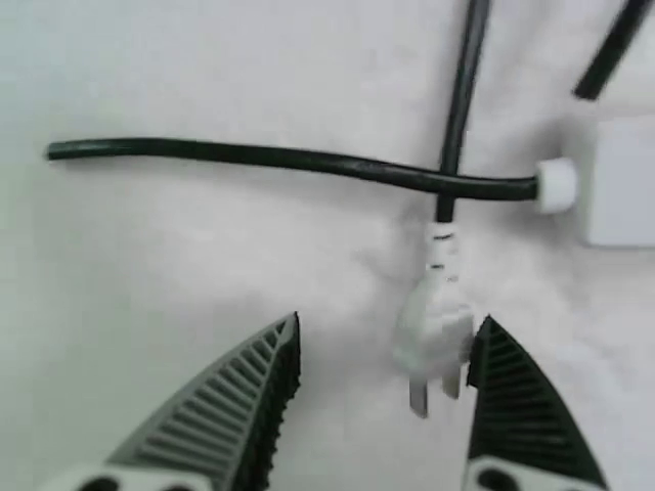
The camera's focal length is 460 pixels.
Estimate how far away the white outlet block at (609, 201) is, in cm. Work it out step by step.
Physical size ≈ 2.9 cm
Edge pixels: (609, 121), (609, 247)
Apparent size = 247 − 121 = 126 px
Depth = focal length × physical size ÷ apparent size = 460 × 2.9 ÷ 126 = 10.6 cm
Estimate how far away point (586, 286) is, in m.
0.139
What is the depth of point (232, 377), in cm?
10.3
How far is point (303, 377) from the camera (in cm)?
16.4
